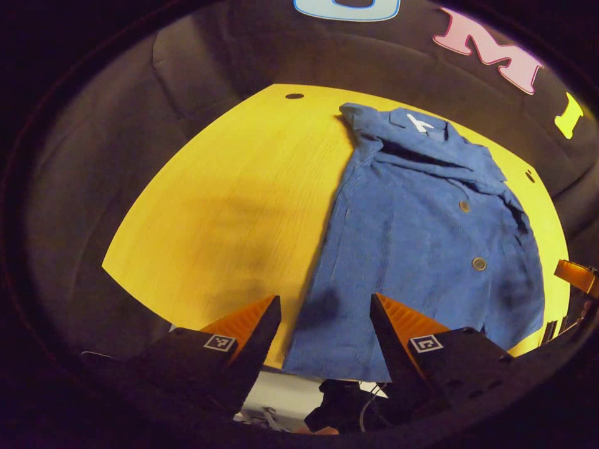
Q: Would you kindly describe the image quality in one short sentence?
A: The image has strong fisheye distortion with dark, vignetted edges.
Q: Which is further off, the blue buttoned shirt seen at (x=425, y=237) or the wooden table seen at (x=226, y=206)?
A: wooden table
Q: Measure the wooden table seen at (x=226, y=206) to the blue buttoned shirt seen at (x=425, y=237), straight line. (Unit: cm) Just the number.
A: 26
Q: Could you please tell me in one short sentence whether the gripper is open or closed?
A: The gripper is open, with a clear gap between its two fingers.
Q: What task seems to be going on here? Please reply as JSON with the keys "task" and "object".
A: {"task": "probably folding or arranging clothing", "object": "blue buttoned garment"}
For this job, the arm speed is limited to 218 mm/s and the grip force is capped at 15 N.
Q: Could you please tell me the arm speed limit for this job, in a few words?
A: 218 mm/s
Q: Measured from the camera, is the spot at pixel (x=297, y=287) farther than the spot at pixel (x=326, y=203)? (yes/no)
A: no
